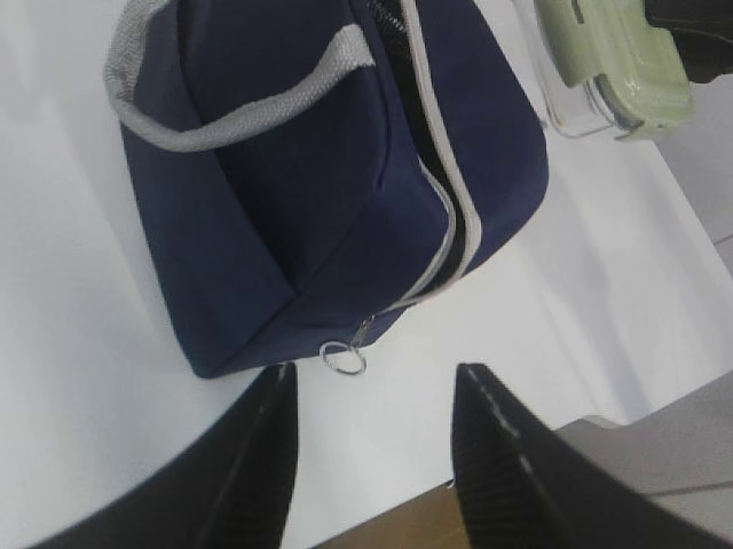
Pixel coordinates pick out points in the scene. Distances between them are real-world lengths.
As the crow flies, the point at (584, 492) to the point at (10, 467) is 24.5 centimetres.
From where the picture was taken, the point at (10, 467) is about 23.4 centimetres away.
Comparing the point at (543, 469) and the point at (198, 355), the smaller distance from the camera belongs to the point at (543, 469).
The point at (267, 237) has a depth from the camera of 23.1 centimetres.
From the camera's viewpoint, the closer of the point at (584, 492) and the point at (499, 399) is the point at (584, 492).
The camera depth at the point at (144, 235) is 30.4 centimetres.
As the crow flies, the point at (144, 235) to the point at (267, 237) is 10.8 centimetres.
